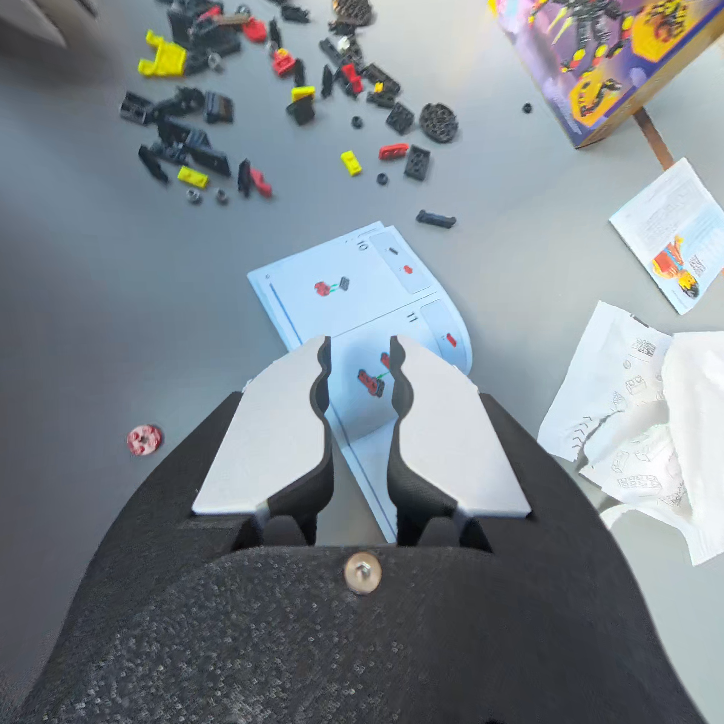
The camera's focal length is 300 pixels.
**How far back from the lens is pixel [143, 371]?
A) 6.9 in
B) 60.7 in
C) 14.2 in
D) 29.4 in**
A

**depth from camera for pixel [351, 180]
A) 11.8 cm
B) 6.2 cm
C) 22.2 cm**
C

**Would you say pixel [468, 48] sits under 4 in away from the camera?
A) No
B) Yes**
A

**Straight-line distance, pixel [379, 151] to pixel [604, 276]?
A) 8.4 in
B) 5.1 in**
A

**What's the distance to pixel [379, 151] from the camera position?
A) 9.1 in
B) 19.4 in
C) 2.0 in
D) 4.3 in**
A

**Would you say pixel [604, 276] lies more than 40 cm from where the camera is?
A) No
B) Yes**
A

